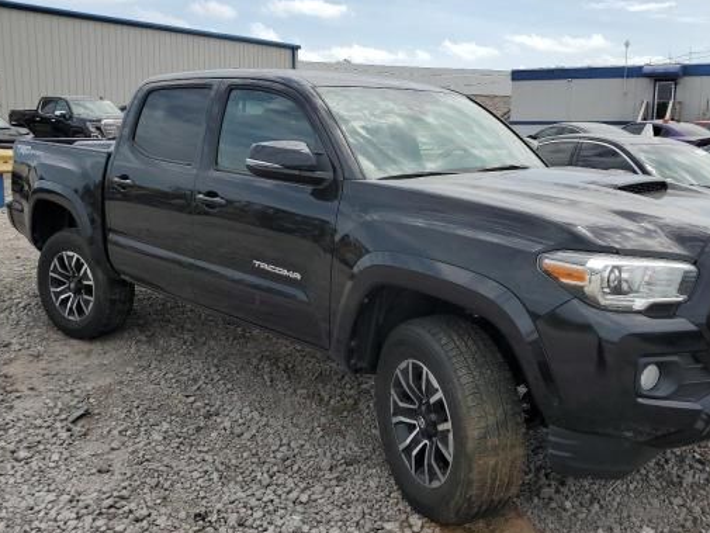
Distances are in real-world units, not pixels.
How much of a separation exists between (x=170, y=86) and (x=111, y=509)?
256 centimetres

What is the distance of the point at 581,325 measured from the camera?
2471 millimetres

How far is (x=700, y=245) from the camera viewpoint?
259cm

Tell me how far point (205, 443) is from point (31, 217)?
2671 mm

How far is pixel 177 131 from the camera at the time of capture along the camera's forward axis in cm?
441

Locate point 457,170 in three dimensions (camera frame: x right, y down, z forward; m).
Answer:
(0.51, -0.48, 3.66)

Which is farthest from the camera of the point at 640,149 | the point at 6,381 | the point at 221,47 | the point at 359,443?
the point at 221,47

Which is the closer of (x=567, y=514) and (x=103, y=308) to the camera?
(x=567, y=514)

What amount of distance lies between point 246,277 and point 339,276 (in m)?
0.72

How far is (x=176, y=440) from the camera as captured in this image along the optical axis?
3810 millimetres

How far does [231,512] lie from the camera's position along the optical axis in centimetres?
318

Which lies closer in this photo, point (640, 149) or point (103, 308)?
point (103, 308)

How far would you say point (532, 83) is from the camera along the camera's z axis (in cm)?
3061

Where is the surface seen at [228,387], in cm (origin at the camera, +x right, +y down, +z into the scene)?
(-75, 72, 443)

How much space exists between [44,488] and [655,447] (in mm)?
2603

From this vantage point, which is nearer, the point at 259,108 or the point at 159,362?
the point at 259,108

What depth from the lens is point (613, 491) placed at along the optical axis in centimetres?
333

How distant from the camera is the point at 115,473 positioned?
3.50 metres

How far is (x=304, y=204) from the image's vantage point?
11.4 feet

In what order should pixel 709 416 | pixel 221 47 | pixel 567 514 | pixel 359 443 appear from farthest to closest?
pixel 221 47
pixel 359 443
pixel 567 514
pixel 709 416

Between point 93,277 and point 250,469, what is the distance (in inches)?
82.0

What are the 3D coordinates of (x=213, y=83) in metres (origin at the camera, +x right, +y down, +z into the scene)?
(-0.81, -1.05, 4.24)

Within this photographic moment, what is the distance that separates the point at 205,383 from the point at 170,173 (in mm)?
1267
